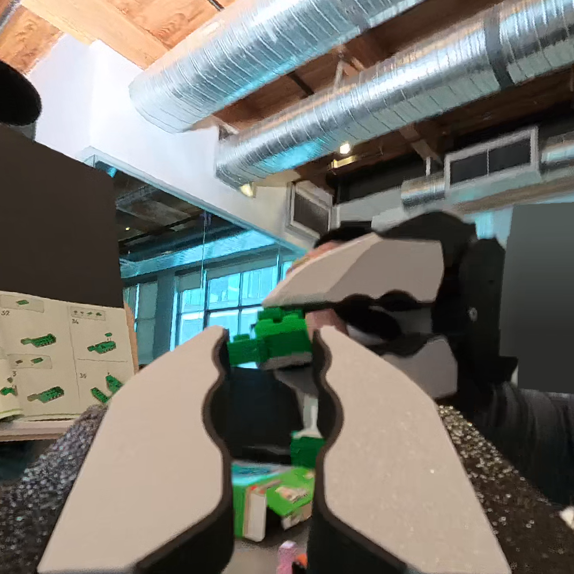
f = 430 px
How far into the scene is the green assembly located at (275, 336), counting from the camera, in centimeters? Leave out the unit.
12.9
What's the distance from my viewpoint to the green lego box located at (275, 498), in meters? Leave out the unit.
0.601
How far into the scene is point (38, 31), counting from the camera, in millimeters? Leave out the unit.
3519
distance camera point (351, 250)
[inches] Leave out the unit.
6.6
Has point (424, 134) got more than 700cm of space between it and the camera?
no
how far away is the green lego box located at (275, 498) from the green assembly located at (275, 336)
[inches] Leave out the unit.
22.1
